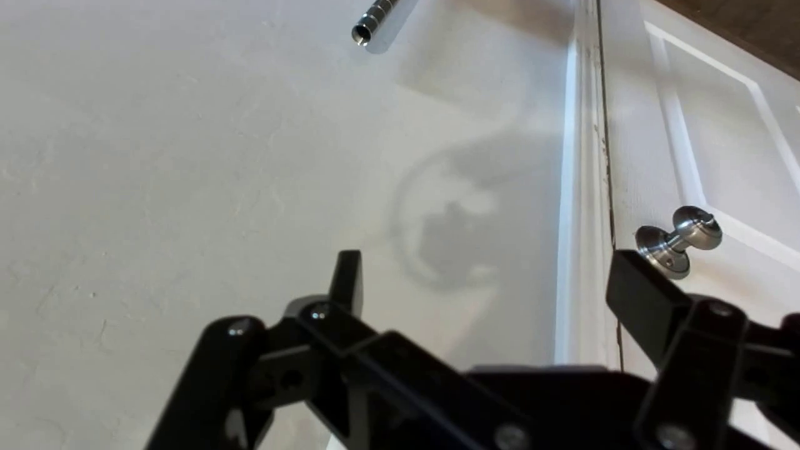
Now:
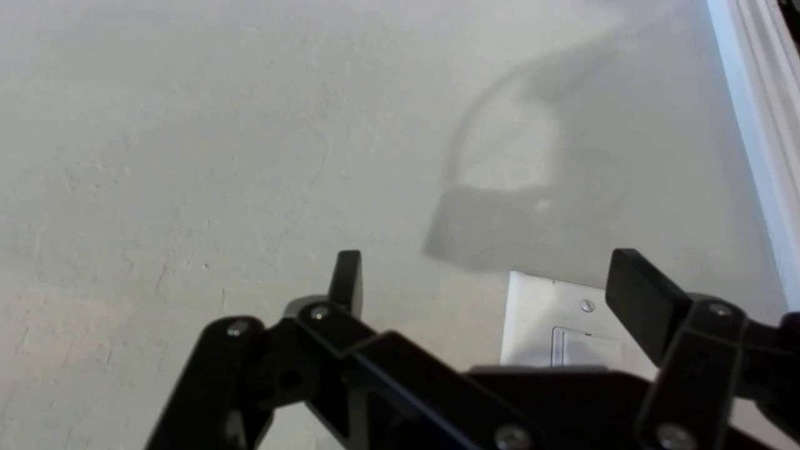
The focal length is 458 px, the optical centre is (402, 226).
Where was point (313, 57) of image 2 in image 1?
[242, 121]
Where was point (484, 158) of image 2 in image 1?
[365, 248]
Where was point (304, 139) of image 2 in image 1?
[216, 194]
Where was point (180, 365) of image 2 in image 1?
[46, 386]
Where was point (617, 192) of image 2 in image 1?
[460, 299]
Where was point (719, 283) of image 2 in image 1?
hidden
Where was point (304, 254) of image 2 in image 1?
[191, 301]
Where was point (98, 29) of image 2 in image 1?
[35, 33]
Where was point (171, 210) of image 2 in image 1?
[71, 233]
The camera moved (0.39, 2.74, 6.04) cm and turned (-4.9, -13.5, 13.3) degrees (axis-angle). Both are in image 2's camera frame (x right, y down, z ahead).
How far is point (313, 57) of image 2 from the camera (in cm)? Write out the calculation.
In image 1: (242, 121)
Lens distortion: small
Corrected for the turn = (242, 121) rotated by (4.9, 13.5, -13.3) degrees = (330, 113)
Parallax in y = 113 - 57 = 56 px
Pixels from centre = 113 - 226 = -113 px
Depth = (focal length * move down - pixels from centre * move ahead) / parallax = (458 * 2.74 - (-113) * 6.04) / 56 = (1254.92 - (-682.52)) / 56 = 1937.44 / 56 = 34.6 cm
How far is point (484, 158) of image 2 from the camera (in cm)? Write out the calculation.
In image 1: (365, 248)
Lens distortion: small
Corrected for the turn = (365, 248) rotated by (4.9, 13.5, -13.3) degrees = (474, 204)
Parallax in y = 204 - 158 = 46 px
Pixels from centre = 204 - 226 = -22 px
Depth = (focal length * move down - pixels from centre * move ahead) / parallax = (458 * 2.74 - (-22) * 6.04) / 46 = (1254.92 - (-132.88)) / 46 = 1387.8 / 46 = 30.2 cm
